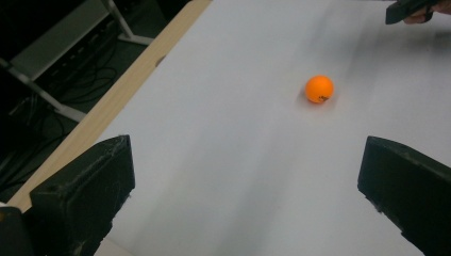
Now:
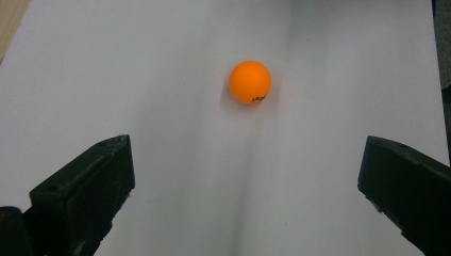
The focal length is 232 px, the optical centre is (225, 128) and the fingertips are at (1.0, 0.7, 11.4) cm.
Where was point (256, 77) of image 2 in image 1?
[324, 83]
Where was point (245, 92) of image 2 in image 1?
[314, 92]
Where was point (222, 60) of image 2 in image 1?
[302, 77]
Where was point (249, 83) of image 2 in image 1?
[318, 86]
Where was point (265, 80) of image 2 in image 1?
[329, 86]
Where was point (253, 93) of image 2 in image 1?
[320, 93]
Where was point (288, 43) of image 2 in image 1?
[351, 69]
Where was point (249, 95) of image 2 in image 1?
[317, 94]
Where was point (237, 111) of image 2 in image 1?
[306, 107]
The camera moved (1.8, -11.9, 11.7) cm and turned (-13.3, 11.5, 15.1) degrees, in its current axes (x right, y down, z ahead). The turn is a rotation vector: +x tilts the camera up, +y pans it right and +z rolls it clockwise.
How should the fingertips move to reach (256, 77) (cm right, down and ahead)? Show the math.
In image 1: (324, 83)
Lens distortion: small
Corrected for the turn = (324, 83) rotated by (13.3, -11.5, -15.1) degrees = (257, 9)
Parallax in y = 9 - 77 = -68 px
Pixels from centre = 9 - 128 = -119 px
Depth = (focal length · move down - pixels from centre · move ahead) / parallax = (232 · (-11.9) - (-119) · 11.7) / (-68) = (-2760.8 - (-1392.3)) / (-68) = -1368.5 / (-68) = 20.1 cm
Right of the camera = (x - centre x) · depth / focal length = (256 - 225) · 20.1 / 232 = 2.7 cm
Down from the camera = (y - centre y) · depth / focal length = (77 - 128) · 20.1 / 232 = -4.4 cm
Offset = (right, down, depth) - fingertips = (2.7, -4.4, 20.1) - (1.0, 0.7, 11.4) = (1.7, -5.1, 8.7) cm
Between the fingers? no
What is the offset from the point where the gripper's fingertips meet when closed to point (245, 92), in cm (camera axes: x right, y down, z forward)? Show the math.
In image 1: (314, 92)
Lens distortion: small
Corrected for the turn = (314, 92) rotated by (13.3, -11.5, -15.1) degrees = (249, 21)
Parallax in y = 21 - 92 = -71 px
Pixels from centre = 21 - 128 = -107 px
Depth = (focal length · move down - pixels from centre · move ahead) / parallax = (232 · (-11.9) - (-107) · 11.7) / (-71) = (-2760.8 - (-1251.9)) / (-71) = -1508.9 / (-71) = 21.3 cm
Right of the camera = (x - centre x) · depth / focal length = (245 - 225) · 21.3 / 232 = 1.8 cm
Down from the camera = (y - centre y) · depth / focal length = (92 - 128) · 21.3 / 232 = -3.3 cm
Offset = (right, down, depth) - fingertips = (1.8, -3.3, 21.3) - (1.0, 0.7, 11.4) = (0.8, -4.0, 9.9) cm
Between the fingers? no
